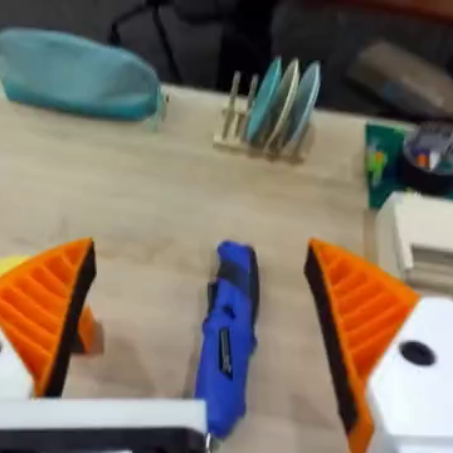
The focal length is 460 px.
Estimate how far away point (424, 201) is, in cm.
53.3
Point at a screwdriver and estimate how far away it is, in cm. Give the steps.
Position in the image: (228, 326)
Endpoints: (203, 340), (253, 347)
Size in the image = √((253 − 203)² + (347 − 340)²) = 50 px
Real size ≈ 5.0 cm
Distance = focal length × real size / size in the image = 460 × 5.0 / 50 = 46.0 cm
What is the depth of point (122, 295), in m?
0.507
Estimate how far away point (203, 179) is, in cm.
60.9
